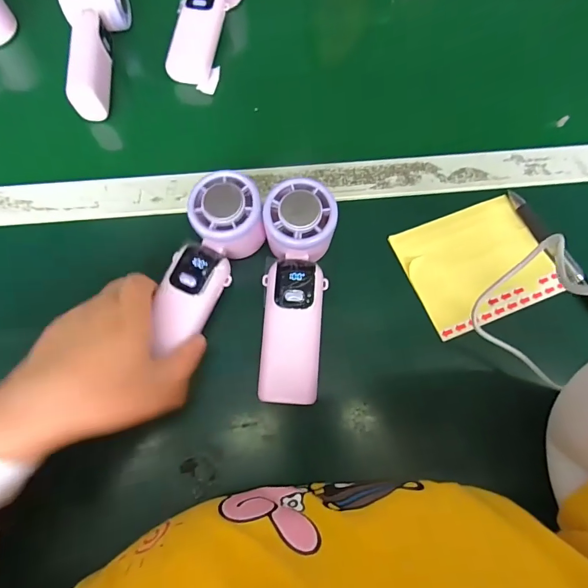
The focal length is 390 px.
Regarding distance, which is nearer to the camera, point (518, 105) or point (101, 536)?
point (101, 536)

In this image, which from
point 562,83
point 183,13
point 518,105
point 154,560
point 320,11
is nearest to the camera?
point 154,560

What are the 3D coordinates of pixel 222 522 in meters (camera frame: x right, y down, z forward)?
(-0.040, 0.126, 0.218)

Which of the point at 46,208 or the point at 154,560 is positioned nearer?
the point at 154,560

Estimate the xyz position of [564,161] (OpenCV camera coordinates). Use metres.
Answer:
(0.260, -0.127, 0.377)

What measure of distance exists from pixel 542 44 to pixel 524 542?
0.69 meters

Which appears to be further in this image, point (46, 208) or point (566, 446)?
point (46, 208)

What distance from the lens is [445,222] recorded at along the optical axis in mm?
350

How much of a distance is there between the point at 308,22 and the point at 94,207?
35.07 inches

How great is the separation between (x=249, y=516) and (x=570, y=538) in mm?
174

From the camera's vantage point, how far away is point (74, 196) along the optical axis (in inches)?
14.14

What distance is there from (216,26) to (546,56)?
1.620 feet

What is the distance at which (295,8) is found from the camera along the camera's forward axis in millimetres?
963

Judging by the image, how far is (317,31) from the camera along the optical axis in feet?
3.25

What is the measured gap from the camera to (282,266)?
11.77 inches

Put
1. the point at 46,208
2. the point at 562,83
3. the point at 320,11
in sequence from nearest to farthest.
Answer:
the point at 46,208
the point at 562,83
the point at 320,11

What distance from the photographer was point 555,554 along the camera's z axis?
18.7cm

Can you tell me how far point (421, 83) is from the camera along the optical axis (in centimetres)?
75.2

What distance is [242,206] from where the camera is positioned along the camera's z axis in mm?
294

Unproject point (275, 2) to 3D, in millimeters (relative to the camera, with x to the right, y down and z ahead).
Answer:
(-44, -712, 958)

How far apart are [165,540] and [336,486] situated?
11.0 centimetres

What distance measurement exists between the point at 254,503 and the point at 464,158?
1.124 ft

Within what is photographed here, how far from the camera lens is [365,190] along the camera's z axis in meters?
0.37
